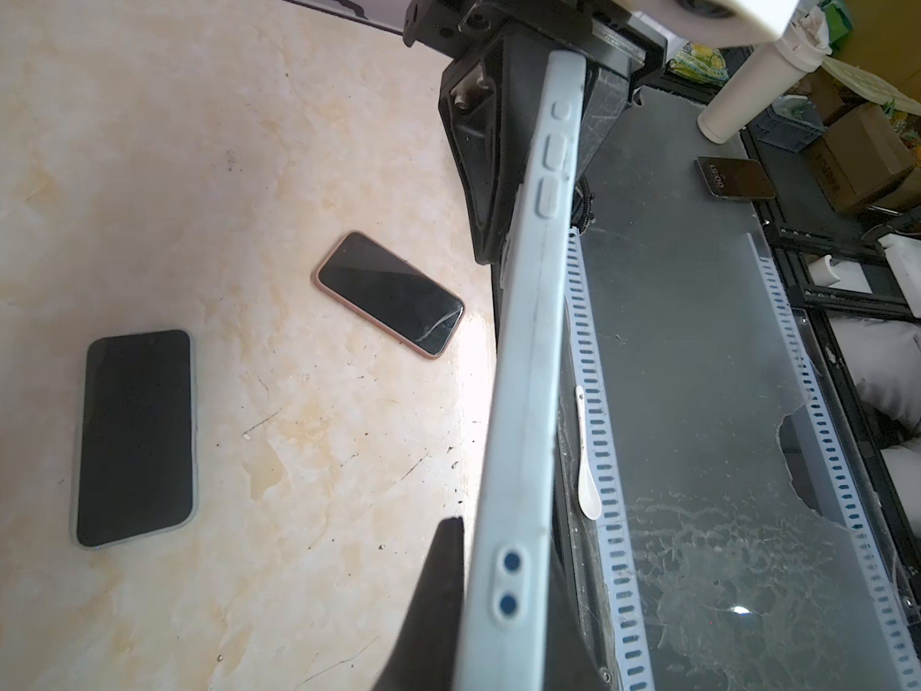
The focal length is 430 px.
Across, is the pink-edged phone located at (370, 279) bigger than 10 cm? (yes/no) No
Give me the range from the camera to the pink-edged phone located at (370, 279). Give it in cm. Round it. 45 cm
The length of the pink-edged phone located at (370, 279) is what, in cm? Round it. 15 cm
